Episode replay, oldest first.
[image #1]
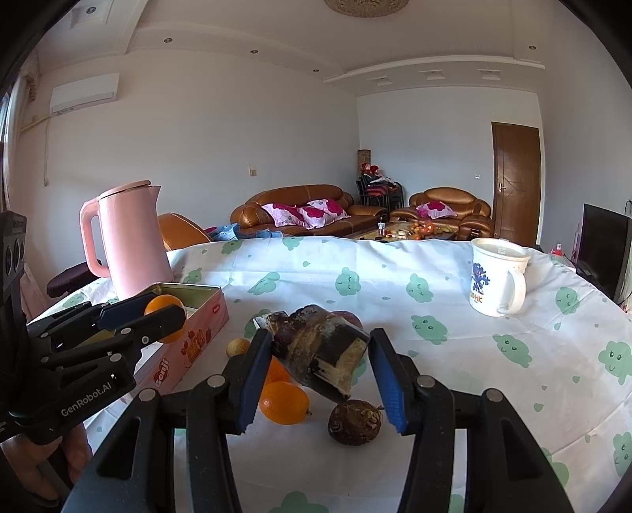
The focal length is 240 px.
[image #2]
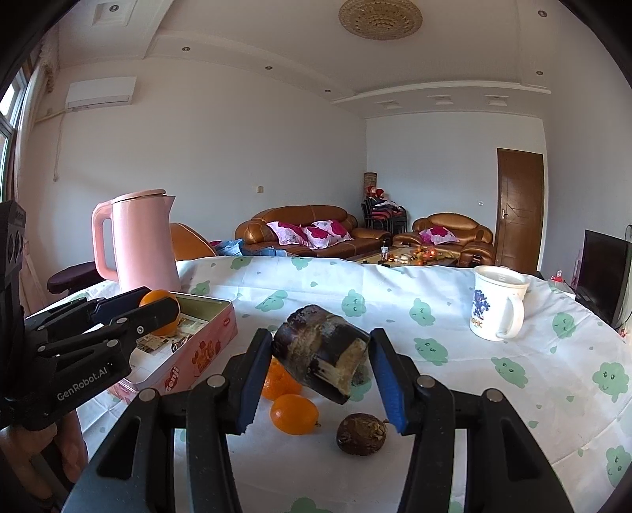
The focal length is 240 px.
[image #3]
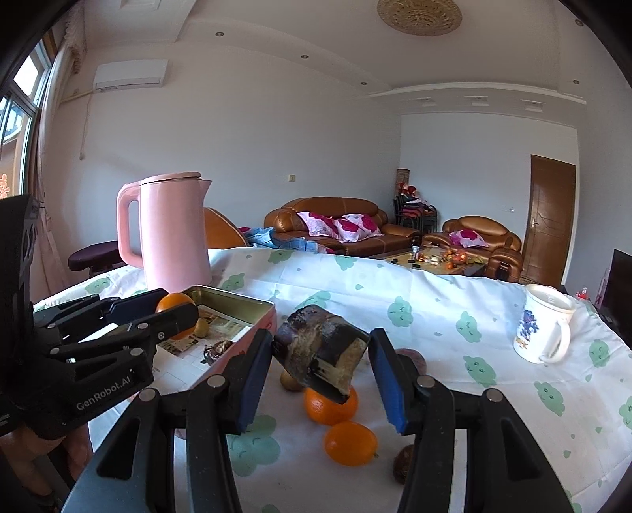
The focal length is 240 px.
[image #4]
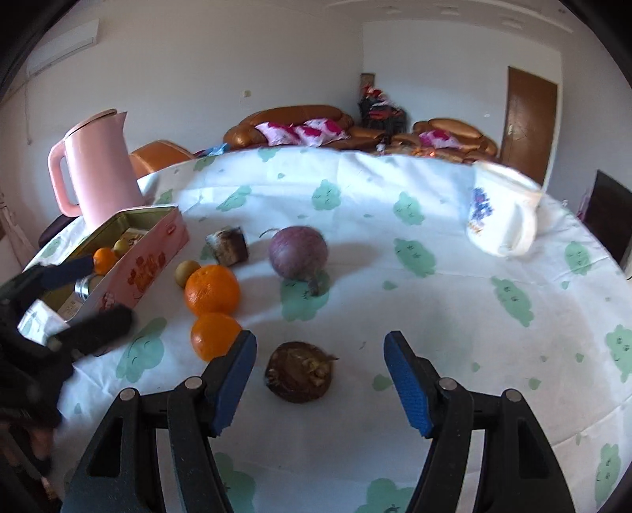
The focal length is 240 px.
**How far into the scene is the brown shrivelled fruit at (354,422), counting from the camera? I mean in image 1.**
14.8 centimetres

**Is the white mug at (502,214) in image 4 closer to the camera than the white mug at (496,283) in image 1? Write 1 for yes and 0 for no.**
1

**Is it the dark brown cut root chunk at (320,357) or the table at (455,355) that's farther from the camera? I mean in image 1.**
The table

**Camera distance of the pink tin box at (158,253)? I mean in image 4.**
22.9 centimetres

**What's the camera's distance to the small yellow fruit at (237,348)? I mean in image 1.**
24.0 centimetres

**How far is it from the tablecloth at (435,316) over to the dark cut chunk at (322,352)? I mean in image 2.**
34.8 centimetres

